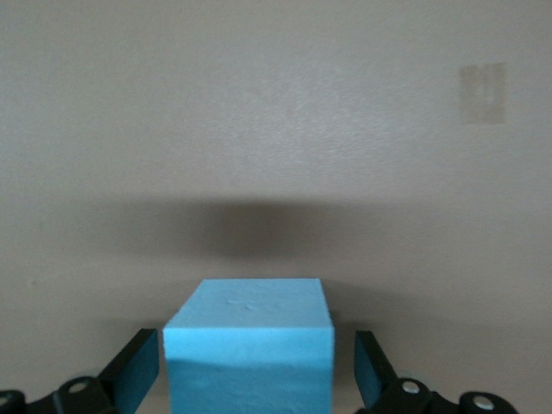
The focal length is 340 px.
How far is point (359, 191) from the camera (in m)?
0.156
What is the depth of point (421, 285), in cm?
16.2
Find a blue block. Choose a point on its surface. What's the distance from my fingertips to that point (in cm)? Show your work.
Where the fingertips would meet: at (257, 337), depth ≈ 16.4 cm
Blue block: at (250, 341), depth ≈ 11.6 cm
Ahead = object depth − fingertip depth = 11.6 − 16.4 = -4.8 cm
Right of the fingertips ≈ 0.1 cm
Down from the fingertips ≈ -1.7 cm
Total distance = √(ahead² + right² + down²) = √((-4.8)² + 0.1² + (-1.7)²) = 5.1 cm
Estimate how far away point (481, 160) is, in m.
0.153
